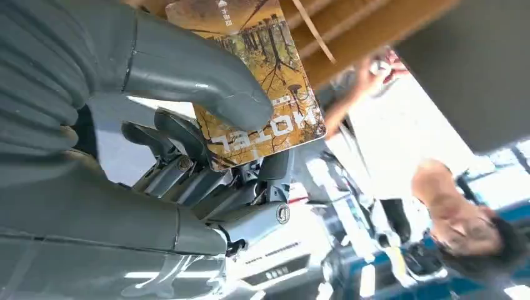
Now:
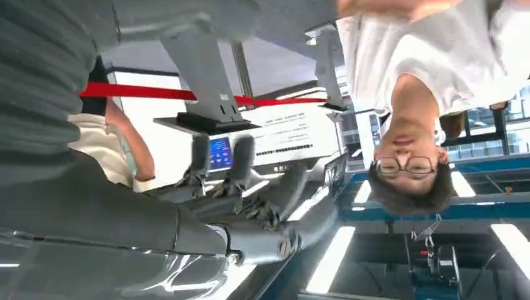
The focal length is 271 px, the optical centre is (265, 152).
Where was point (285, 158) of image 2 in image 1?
[277, 261]
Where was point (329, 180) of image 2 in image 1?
[328, 277]
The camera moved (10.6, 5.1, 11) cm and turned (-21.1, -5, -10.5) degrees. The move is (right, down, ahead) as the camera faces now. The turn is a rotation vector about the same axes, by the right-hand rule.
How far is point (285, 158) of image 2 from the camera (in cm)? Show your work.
Same point in image 1: (277, 261)
Lens distortion: small
Without the rotation = (277, 261) rotated by (21.1, 5, 10.5) degrees = (289, 159)
Parallax in x = 289 − 285 = 4 px, too small to triangulate
Estimated depth ≈ 794.5 cm
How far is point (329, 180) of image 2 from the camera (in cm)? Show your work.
Same point in image 1: (328, 277)
Lens distortion: small
Without the rotation = (328, 277) rotated by (21.1, 5, 10.5) degrees = (333, 181)
Parallax in x = 333 − 329 = 4 px, too small to triangulate
Estimated depth ≈ 522.6 cm
